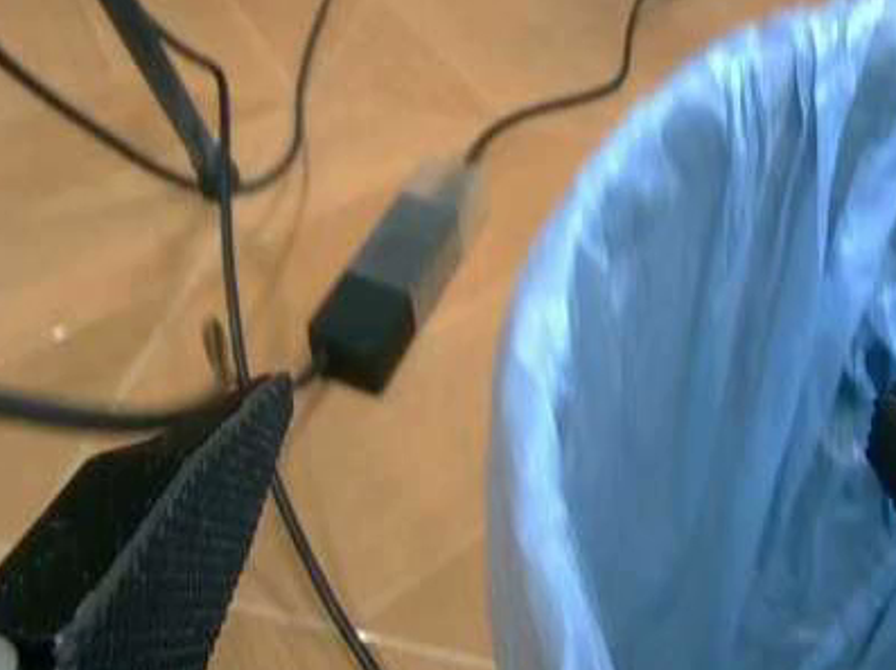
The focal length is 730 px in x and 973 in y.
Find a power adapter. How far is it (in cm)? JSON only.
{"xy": [384, 294], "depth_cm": 48.8}
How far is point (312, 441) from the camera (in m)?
0.458
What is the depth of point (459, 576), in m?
0.408
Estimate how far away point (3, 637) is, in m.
0.074
